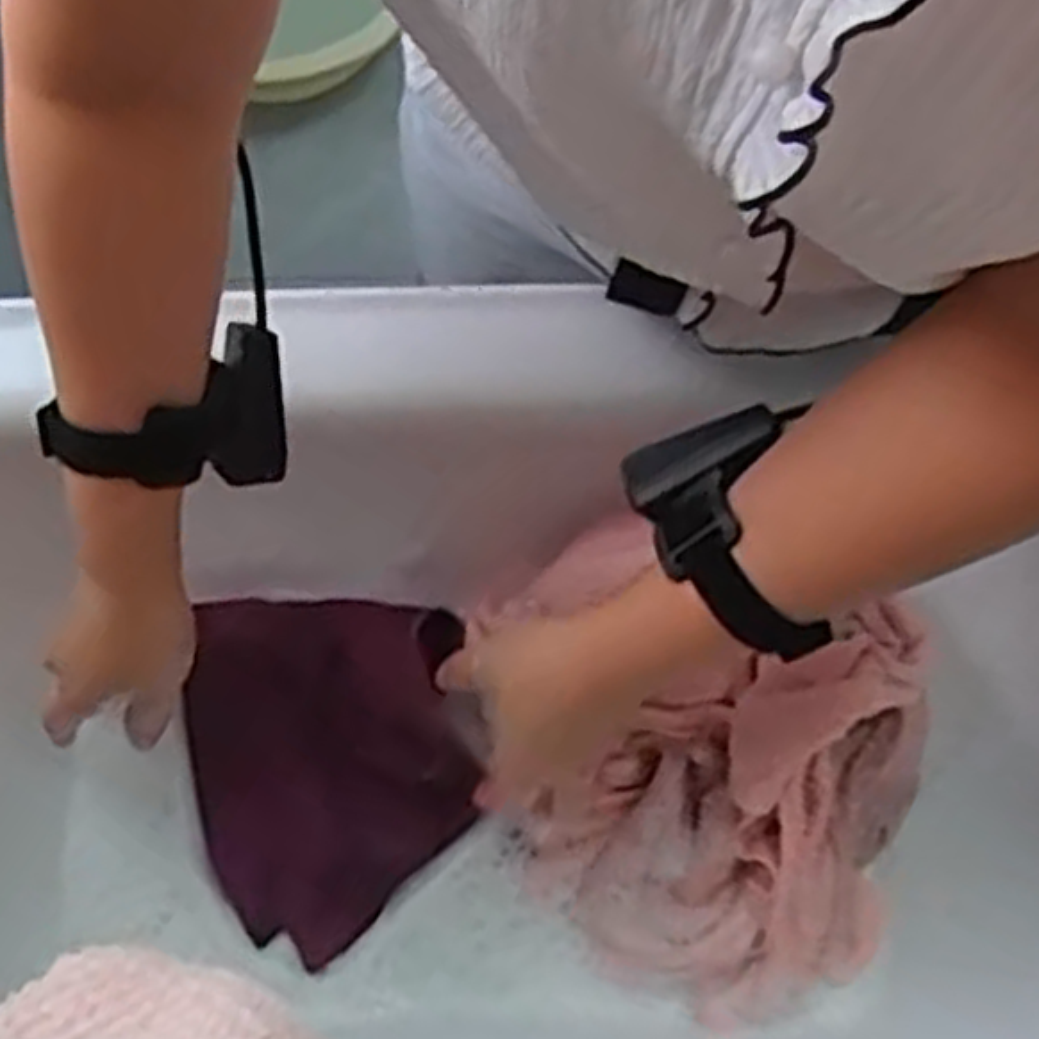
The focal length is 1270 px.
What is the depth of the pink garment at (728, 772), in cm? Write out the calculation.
Endpoints: (640, 520), (640, 983)
Real span ≈ 23.0 cm
Span in pixels = 983 − 520 = 463 px
Depth = focal length × real span / span in pixels = 1270 × 23.0 / 463 = 63.1 cm
